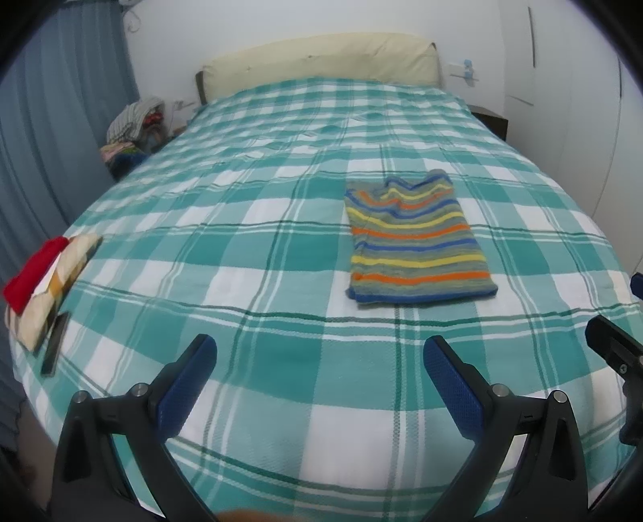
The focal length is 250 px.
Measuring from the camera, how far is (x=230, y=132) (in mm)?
1028

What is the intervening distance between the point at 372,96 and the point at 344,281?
4.067 feet

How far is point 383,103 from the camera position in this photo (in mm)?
1023

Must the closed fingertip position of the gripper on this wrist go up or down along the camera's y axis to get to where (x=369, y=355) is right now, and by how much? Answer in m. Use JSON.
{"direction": "down", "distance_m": 0.053}

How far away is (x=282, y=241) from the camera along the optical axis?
0.36m

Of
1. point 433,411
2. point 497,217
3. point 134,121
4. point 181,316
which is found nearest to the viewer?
point 433,411

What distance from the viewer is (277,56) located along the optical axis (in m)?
1.15

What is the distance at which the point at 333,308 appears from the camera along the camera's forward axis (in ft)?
0.89

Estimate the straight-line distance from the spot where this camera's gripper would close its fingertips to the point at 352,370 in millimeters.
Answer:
111

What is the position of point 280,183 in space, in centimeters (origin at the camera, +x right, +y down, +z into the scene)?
(-7.9, -17.1, 49.7)

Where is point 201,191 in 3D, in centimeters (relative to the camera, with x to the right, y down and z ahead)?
(-28.5, -18.1, 54.0)

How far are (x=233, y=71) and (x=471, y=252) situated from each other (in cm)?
178.7

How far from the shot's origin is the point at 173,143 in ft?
3.83

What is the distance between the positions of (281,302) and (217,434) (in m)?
0.17

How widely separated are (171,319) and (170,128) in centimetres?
221.1

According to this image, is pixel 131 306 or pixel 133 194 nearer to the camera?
pixel 131 306

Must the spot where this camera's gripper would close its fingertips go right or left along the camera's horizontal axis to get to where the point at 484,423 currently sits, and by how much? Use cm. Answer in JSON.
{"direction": "right", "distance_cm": 5.1}

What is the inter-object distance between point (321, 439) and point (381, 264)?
0.683 ft

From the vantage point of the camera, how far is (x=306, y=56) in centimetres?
112.5

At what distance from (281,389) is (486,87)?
7.053 feet

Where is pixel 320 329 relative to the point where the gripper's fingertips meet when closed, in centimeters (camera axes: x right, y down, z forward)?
(0.2, 3.3, 12.2)

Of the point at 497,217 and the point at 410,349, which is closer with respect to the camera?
the point at 410,349

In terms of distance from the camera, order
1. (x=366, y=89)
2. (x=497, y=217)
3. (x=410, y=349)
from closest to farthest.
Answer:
(x=410, y=349) → (x=497, y=217) → (x=366, y=89)

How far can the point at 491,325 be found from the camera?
0.699 ft

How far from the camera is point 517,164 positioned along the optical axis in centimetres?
46.9

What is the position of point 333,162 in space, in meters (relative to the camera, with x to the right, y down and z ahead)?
(0.036, -0.237, 0.537)

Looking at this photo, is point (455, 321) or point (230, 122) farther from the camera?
point (230, 122)
